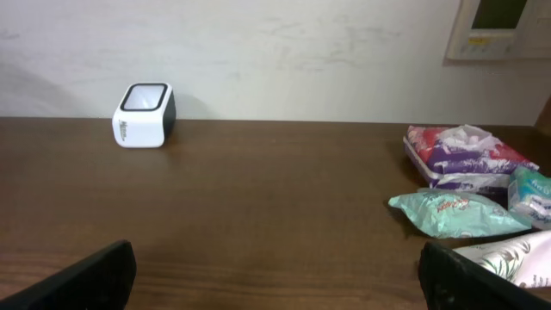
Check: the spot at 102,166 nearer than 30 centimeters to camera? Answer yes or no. No.
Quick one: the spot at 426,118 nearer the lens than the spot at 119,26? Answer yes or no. No.
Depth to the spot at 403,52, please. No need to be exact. Maybe 56 centimeters.
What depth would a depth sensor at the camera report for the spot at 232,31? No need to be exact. It's about 55 centimeters away.
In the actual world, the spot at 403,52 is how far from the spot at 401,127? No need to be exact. Around 16 centimeters.
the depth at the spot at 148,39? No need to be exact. Estimated at 56 centimeters.
